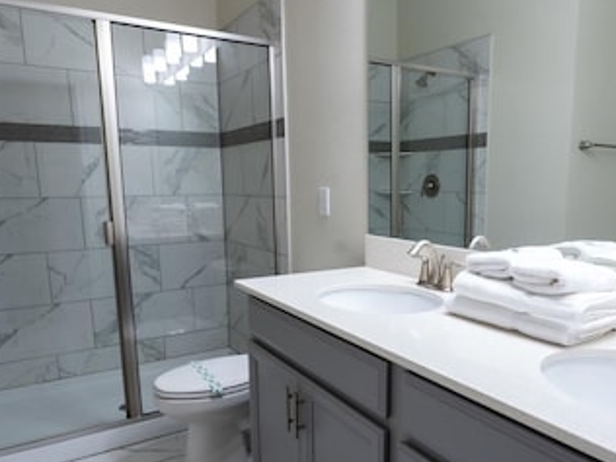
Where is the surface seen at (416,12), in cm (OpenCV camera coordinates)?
(38, -73, 177)

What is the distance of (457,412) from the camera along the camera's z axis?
86 cm

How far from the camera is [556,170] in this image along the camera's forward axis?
130 centimetres

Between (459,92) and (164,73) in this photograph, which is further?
(164,73)

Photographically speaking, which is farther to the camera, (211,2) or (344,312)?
(211,2)

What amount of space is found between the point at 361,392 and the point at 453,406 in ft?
0.97

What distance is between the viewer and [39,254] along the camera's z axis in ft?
9.17

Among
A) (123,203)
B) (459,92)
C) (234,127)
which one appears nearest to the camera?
(459,92)

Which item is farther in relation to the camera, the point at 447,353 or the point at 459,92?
the point at 459,92

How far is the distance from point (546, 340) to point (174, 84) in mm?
2457

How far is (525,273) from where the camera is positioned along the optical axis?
110cm

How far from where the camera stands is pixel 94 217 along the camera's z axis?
8.92 feet

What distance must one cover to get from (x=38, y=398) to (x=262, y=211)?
146 centimetres

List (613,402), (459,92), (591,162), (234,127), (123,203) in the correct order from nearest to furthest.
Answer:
(613,402) < (591,162) < (459,92) < (123,203) < (234,127)

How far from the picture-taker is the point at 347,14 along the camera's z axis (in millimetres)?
1985

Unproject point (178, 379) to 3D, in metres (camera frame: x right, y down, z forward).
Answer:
(-0.51, 0.61, 2.10)

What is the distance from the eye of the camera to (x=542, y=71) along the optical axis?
1.34m

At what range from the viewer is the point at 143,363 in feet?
8.93

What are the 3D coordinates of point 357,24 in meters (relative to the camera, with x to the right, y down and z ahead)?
(0.20, -0.75, 1.95)

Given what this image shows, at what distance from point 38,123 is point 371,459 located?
7.96 feet

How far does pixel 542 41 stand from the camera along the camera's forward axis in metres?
1.34

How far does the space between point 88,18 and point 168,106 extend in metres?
0.66

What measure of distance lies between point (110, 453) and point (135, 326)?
1.91 feet
